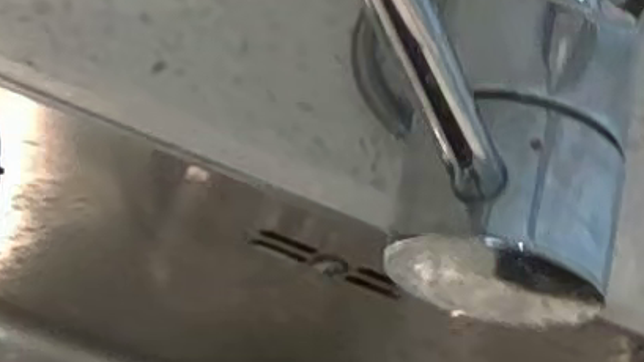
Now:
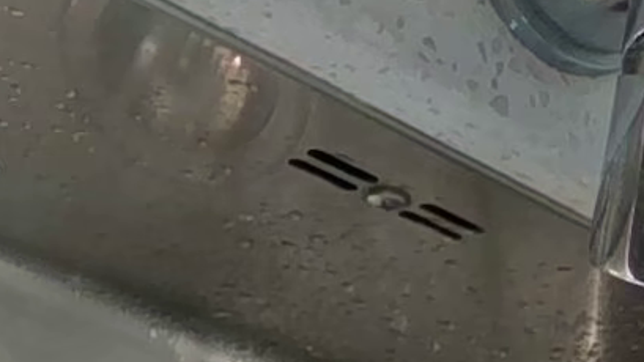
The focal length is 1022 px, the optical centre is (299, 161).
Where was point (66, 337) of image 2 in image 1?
out of view
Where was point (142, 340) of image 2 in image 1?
out of view
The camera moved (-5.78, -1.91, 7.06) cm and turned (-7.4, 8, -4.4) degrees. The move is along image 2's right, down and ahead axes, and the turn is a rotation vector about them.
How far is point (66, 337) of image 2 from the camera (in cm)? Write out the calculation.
In image 1: out of view, so can't triangulate
Depth by eye ≈ 36.5 cm
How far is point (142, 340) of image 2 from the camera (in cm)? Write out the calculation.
In image 1: out of view, so can't triangulate
Depth by eye ≈ 37.7 cm
